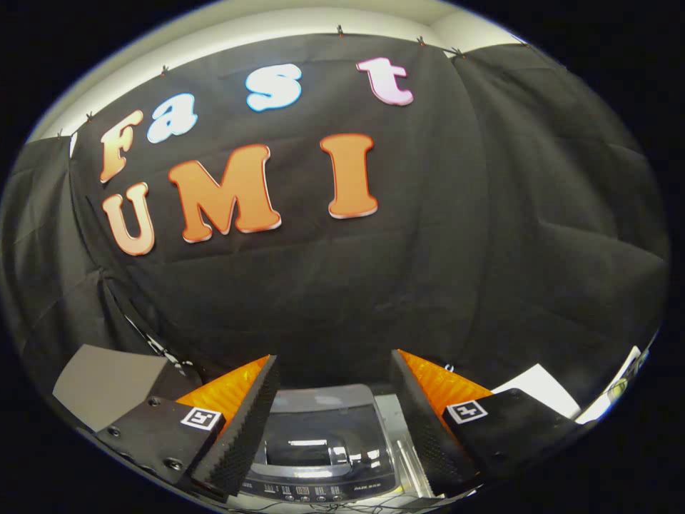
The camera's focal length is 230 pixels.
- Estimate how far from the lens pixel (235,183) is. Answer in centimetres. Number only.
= 67.6
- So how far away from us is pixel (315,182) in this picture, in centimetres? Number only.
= 70.4
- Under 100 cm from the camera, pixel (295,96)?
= yes
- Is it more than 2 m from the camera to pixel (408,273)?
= no
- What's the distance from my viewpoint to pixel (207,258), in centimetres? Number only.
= 76.2
